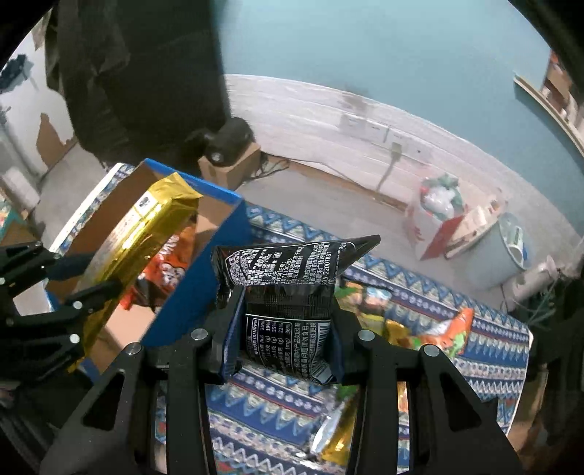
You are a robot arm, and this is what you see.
the surface at <398, 117> → the surface at <159, 107> length: 0.79 metres
the surface at <175, 204> depth (from camera): 0.16 metres
greater camera distance (the surface at <442, 133>, the surface at <102, 208>): the surface at <442, 133>
foreground pick, the surface at <398, 117> vs the surface at <188, 167>: the surface at <398, 117>
closer to camera (the surface at <158, 158> vs the surface at <159, 107>): the surface at <159, 107>
true distance the surface at <102, 208> to the surface at <158, 158>: 0.50 metres
